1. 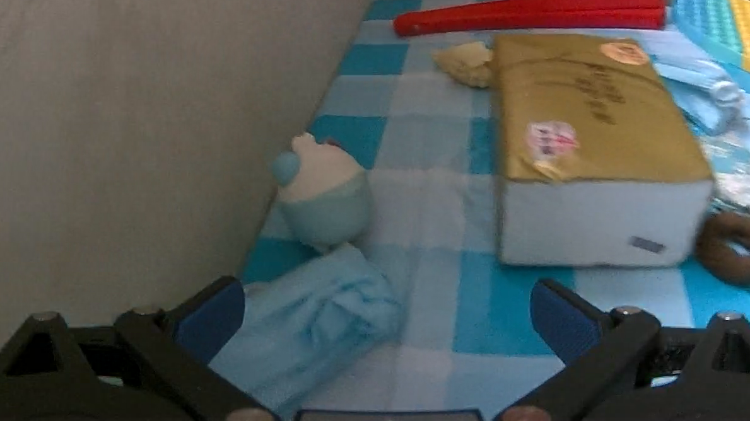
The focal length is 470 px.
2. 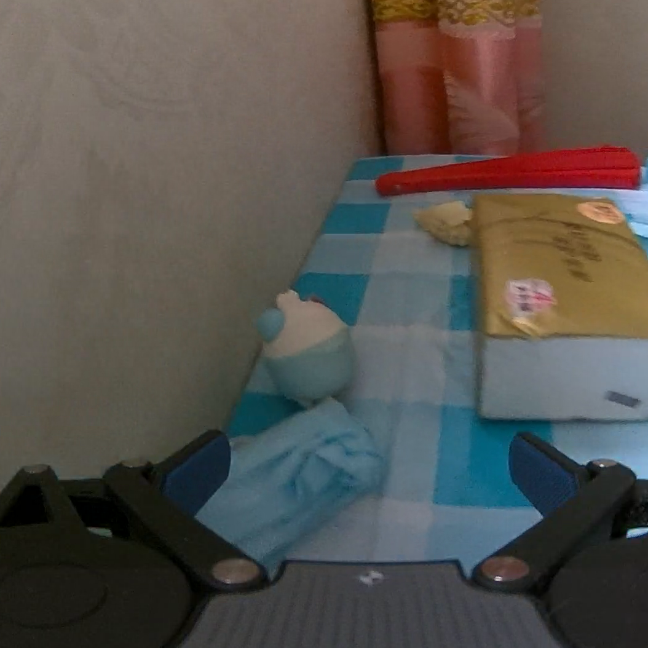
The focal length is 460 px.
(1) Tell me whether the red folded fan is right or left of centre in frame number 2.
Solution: right
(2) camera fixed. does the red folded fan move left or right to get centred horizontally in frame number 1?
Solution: left
